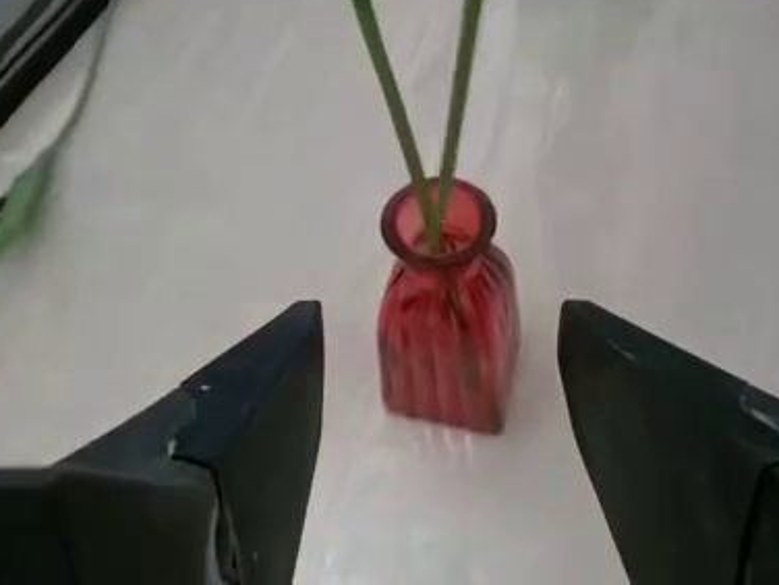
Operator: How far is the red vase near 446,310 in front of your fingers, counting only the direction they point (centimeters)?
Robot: 11.6 centimeters.
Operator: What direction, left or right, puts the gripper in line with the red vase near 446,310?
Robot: Right.
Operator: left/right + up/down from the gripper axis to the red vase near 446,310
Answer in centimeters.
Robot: Right: 1.3 centimeters, down: 5.7 centimeters.
